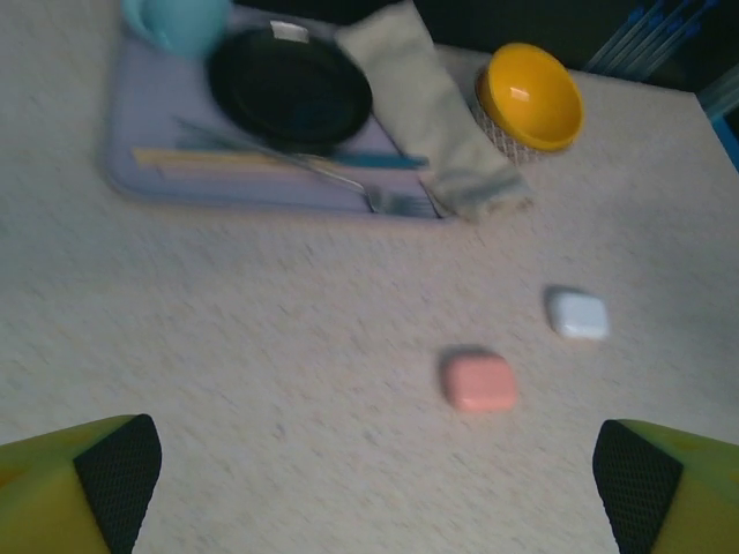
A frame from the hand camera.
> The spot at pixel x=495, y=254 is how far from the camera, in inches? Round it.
17
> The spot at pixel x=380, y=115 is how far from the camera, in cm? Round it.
44
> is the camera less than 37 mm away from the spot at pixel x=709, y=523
Nope.
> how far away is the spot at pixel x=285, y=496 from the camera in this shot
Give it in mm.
289
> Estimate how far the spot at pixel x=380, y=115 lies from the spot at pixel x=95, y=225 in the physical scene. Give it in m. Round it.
0.27
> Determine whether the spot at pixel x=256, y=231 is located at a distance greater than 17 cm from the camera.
Yep.
